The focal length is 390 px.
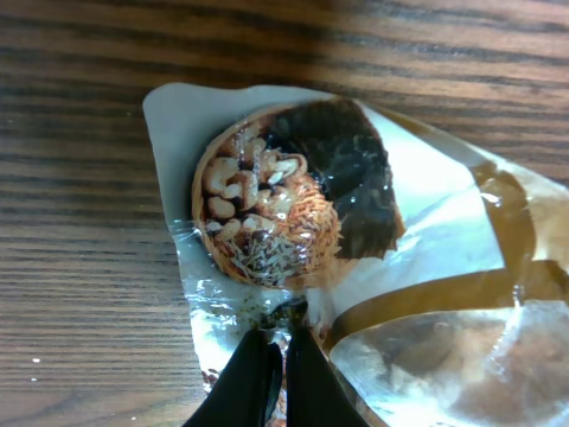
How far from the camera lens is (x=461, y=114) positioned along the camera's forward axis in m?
0.062

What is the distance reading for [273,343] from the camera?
8.7cm

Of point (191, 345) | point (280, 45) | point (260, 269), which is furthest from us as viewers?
point (191, 345)

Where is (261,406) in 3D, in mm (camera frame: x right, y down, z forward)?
(-4, 33, 66)

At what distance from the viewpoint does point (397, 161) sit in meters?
0.066

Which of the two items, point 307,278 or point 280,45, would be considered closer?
point 280,45

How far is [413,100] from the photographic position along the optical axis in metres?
0.059

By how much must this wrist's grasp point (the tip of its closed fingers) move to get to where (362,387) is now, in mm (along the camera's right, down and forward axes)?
(24, 10, 2)

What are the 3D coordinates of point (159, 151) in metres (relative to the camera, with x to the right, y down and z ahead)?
(-0.020, -0.010, 0.061)

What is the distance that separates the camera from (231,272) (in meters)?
0.077

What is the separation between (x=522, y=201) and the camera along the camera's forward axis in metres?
0.073

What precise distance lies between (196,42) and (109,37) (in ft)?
0.037

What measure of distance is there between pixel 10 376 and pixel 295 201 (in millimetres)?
94

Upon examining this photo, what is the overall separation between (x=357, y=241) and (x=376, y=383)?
0.143 feet

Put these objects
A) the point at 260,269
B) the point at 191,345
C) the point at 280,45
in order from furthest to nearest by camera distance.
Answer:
1. the point at 191,345
2. the point at 260,269
3. the point at 280,45

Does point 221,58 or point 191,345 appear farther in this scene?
point 191,345

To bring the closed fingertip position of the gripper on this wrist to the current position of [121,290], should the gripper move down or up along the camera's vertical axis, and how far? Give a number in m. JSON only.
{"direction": "up", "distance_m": 0.018}

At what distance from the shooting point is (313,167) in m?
0.066

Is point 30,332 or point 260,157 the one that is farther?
point 30,332

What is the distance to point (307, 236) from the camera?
0.242 feet

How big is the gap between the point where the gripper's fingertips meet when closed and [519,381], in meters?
0.068

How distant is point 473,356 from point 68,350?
3.99 inches

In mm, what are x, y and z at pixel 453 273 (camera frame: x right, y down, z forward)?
(36, 13, 83)

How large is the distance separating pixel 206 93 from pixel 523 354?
9.7 centimetres

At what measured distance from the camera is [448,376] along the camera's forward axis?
99 mm

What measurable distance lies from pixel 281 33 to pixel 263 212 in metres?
0.030

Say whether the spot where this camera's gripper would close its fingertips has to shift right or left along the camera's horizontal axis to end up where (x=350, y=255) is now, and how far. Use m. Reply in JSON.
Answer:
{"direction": "right", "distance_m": 0.018}
